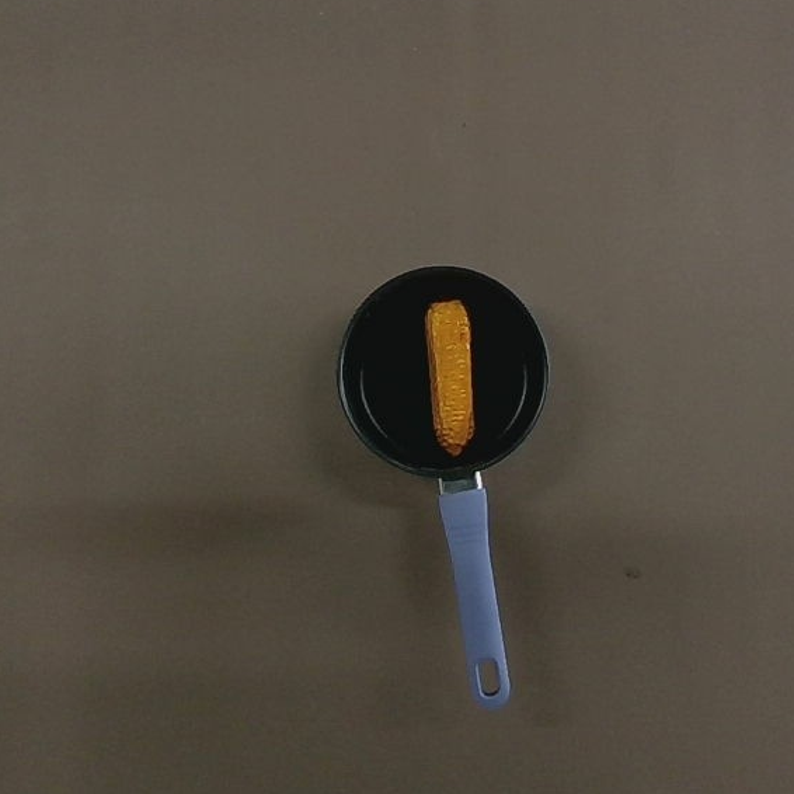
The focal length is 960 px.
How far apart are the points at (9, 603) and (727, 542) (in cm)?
62.7
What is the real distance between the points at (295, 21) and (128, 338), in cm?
33.8
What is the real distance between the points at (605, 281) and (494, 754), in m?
0.425
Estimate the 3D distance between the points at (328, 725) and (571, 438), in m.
0.325
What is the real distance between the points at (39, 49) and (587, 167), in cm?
52.6
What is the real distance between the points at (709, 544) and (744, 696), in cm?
13.3
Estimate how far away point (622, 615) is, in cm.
84.7
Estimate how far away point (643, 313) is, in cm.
88.3
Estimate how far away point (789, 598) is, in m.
0.849
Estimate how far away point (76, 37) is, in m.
0.909
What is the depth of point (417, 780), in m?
0.823
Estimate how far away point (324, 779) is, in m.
0.823
